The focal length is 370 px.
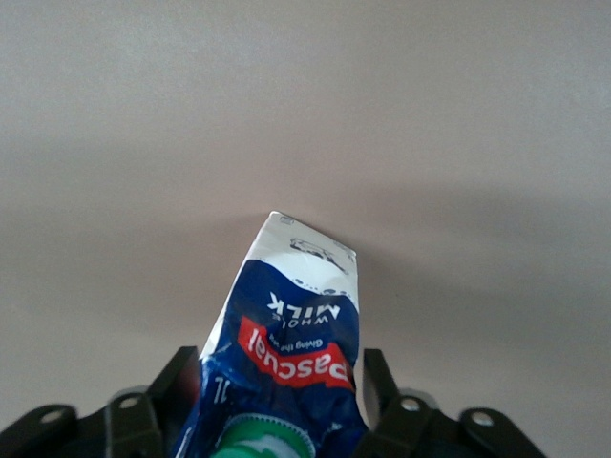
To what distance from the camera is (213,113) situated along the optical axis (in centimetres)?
27.0

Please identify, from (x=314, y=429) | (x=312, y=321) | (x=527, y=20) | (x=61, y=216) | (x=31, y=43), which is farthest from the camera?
(x=61, y=216)

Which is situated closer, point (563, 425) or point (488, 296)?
point (488, 296)

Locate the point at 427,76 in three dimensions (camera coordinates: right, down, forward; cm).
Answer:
(8.2, -10.5, 25.1)

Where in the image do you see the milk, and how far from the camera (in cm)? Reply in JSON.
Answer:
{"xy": [291, 320], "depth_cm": 15.9}

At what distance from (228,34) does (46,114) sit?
155 mm

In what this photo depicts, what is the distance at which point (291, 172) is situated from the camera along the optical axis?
278 millimetres

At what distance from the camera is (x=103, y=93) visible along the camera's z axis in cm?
27.2

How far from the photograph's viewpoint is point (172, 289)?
0.316 meters

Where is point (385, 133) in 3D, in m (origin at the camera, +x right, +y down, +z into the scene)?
(0.055, -0.070, 0.264)

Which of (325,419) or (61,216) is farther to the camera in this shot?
(61,216)

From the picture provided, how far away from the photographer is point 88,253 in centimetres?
31.2

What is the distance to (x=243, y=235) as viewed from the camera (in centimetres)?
29.6

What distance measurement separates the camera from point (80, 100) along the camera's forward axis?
275 millimetres

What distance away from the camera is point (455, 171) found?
0.881 ft

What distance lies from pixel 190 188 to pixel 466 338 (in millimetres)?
257

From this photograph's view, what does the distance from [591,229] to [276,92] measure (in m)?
0.254

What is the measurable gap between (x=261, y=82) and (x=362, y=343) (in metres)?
0.224
